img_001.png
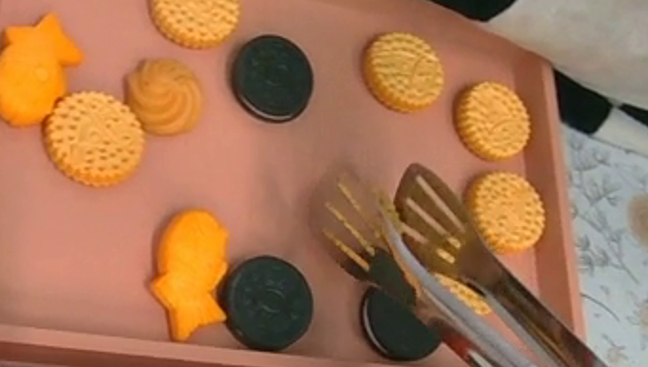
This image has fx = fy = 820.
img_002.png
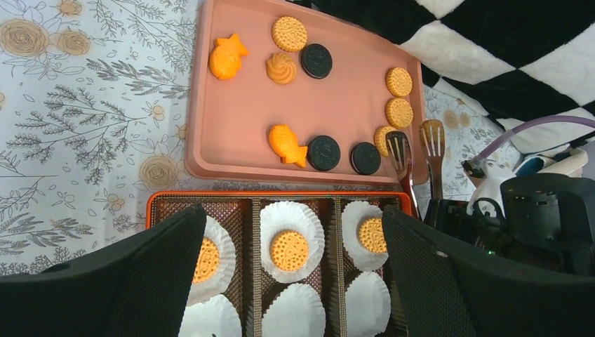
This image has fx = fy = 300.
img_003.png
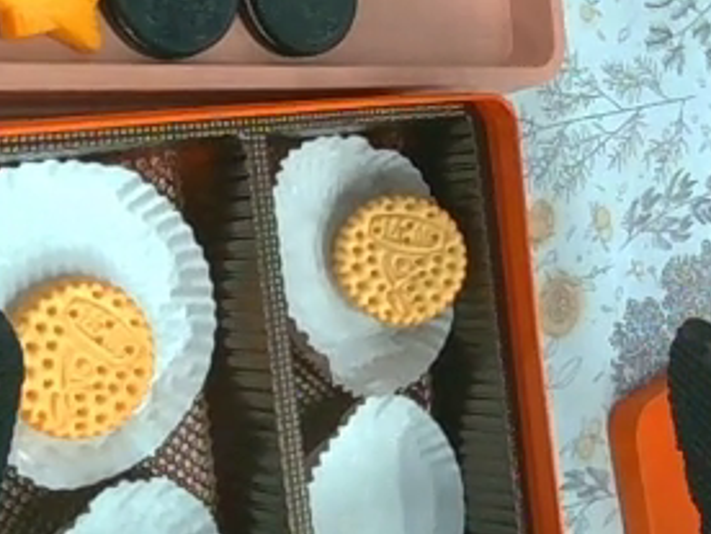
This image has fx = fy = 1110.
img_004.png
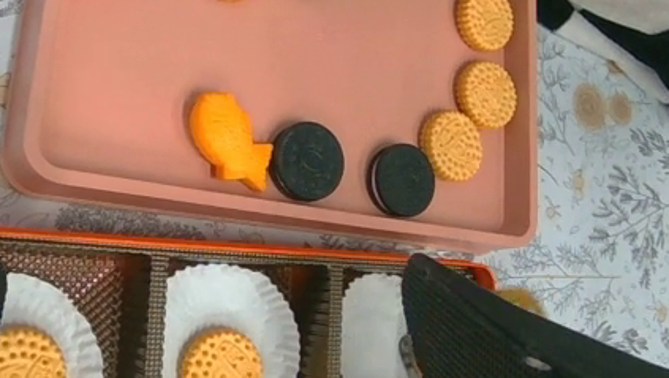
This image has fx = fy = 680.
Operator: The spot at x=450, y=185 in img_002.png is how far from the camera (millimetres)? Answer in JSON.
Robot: {"result_mm": 529}
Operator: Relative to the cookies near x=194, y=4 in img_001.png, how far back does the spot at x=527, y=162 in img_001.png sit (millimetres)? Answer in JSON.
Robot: {"result_mm": 89}
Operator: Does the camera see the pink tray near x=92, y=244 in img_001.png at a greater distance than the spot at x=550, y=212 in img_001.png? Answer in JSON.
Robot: {"result": false}
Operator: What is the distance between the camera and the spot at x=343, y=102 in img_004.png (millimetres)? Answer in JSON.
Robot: {"result_mm": 431}
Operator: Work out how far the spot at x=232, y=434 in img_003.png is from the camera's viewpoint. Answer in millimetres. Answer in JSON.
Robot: {"result_mm": 363}
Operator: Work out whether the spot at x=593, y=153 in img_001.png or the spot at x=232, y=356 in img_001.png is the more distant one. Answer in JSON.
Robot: {"result": "spot at x=593, y=153 in img_001.png"}
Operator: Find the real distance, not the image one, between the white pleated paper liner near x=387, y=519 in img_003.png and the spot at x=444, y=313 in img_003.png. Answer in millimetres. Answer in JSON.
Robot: {"result_mm": 80}
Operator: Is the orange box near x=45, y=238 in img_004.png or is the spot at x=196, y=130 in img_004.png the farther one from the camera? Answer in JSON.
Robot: {"result": "spot at x=196, y=130 in img_004.png"}
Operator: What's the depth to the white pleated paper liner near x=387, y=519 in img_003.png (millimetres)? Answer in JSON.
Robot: {"result_mm": 424}
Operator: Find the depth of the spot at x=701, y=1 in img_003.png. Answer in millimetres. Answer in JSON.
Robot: {"result_mm": 582}
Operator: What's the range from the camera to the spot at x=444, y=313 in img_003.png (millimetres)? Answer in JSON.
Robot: {"result_mm": 422}
